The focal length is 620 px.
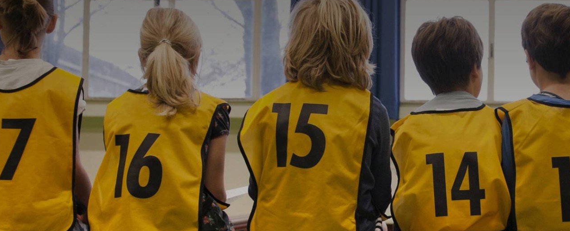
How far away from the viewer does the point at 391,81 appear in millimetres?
5735

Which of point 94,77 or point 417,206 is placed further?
point 94,77

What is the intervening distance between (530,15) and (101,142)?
17.3 ft

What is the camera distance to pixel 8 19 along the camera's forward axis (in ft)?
6.40

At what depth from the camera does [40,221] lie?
183 centimetres

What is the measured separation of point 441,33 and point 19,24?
1.26 meters

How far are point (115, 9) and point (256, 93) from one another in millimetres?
1743

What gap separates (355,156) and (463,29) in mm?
511

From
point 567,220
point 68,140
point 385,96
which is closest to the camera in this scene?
point 567,220

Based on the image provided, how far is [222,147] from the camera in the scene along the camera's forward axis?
1.82 m

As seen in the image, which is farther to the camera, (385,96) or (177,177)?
(385,96)

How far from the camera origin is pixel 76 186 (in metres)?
2.01

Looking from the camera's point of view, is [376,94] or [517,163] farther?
[376,94]

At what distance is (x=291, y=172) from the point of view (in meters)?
1.68

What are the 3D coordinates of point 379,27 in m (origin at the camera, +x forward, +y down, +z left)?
(5.84, -0.84, -0.90)

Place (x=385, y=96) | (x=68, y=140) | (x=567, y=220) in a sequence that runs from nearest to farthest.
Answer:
(x=567, y=220) → (x=68, y=140) → (x=385, y=96)

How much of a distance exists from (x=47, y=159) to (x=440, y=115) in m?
1.13

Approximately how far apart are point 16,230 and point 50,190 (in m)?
0.15

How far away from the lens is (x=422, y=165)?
1.67 meters

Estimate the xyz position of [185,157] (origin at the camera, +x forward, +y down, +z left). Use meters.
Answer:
(1.74, 0.12, 0.27)

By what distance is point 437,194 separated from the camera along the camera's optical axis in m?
1.65

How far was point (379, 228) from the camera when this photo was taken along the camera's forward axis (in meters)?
1.79

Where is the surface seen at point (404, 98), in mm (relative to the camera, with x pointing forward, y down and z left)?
(6126, -168, -1202)
